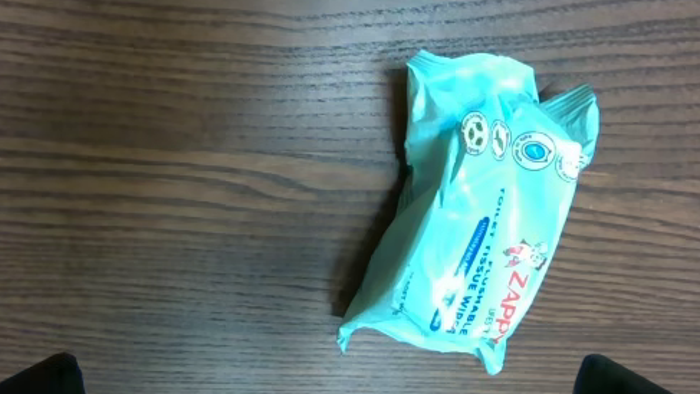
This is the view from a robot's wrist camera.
The camera sees point (556, 121) at a depth of 6.8 inches.
The camera depth at point (350, 105) is 7.3 inches.
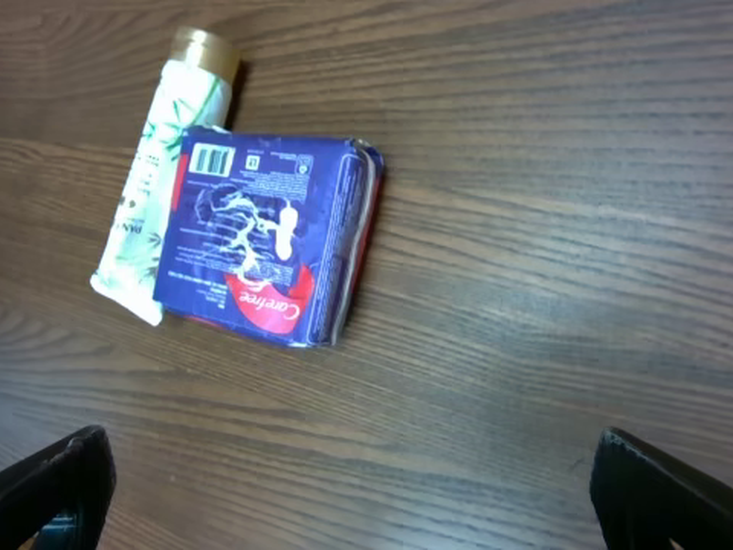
The camera sees point (367, 51) at a depth of 13.3 inches.
The camera depth at point (625, 52) is 11.0 inches.
